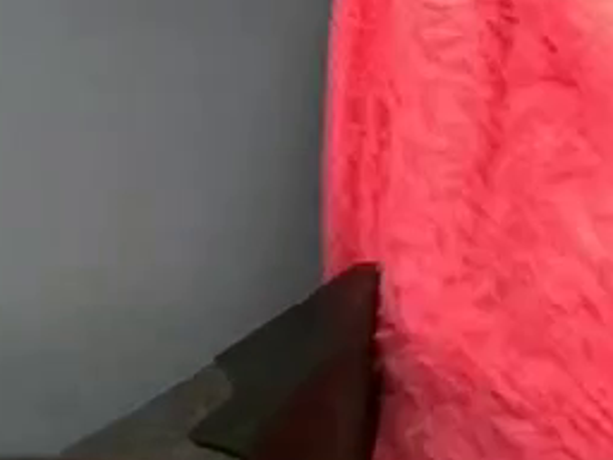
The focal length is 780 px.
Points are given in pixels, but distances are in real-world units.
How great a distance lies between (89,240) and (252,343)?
56 mm

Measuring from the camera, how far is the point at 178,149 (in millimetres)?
136

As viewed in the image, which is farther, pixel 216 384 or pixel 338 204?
pixel 338 204

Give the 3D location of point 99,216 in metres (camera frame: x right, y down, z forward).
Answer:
(-0.032, -0.002, 0.132)

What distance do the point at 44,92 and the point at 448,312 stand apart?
0.078 m

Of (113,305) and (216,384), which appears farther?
(113,305)

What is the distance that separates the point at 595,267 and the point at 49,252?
0.084 meters

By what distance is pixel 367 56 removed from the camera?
114mm

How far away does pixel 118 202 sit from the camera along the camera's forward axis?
13.3 centimetres

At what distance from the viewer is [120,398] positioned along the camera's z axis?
0.127 metres

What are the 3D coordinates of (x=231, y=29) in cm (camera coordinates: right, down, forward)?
(-1.3, -3.6, 14.1)

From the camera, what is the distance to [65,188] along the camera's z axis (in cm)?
13.3

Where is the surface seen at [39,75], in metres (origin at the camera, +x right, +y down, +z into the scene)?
(-0.042, -0.025, 0.135)

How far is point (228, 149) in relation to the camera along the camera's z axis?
0.448ft

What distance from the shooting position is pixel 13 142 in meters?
0.133

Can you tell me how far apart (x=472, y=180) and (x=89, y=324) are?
65 millimetres

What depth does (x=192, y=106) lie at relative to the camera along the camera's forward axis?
137mm

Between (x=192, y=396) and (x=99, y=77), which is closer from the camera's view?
(x=192, y=396)

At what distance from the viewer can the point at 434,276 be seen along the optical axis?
0.096m

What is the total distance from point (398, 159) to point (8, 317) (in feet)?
0.212
